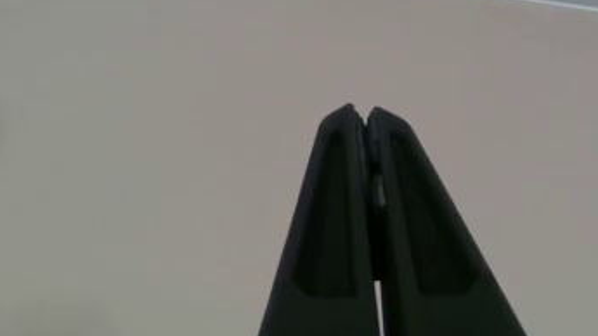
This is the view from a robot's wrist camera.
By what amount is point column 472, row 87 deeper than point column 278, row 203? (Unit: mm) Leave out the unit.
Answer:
95
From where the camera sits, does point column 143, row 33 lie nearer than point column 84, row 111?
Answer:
No
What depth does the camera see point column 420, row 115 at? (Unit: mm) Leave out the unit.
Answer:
465
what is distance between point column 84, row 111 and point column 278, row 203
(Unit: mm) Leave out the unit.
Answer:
184
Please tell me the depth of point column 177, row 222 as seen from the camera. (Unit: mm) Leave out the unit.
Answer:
385
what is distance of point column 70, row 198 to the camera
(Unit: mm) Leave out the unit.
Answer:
399
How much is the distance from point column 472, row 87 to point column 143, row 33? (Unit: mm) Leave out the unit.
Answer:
312
